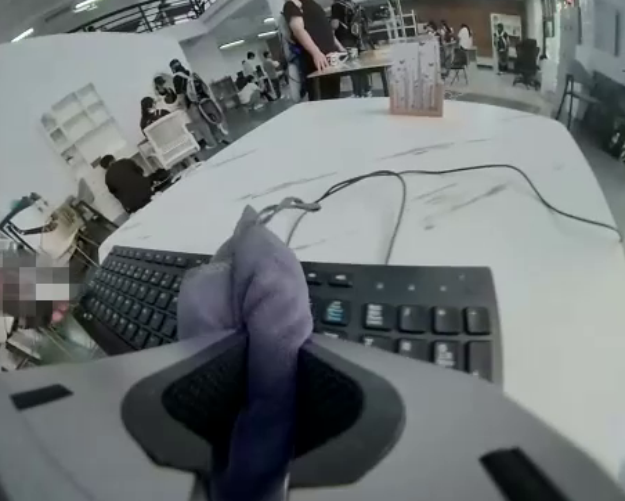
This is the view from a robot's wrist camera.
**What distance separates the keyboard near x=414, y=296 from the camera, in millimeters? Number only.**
124

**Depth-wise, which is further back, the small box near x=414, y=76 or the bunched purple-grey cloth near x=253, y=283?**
small box

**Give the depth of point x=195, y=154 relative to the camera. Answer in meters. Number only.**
2.584

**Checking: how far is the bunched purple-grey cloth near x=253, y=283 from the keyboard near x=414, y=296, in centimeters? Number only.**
9.4

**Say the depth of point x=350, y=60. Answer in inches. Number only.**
53.8

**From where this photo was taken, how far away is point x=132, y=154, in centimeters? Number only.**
236.6

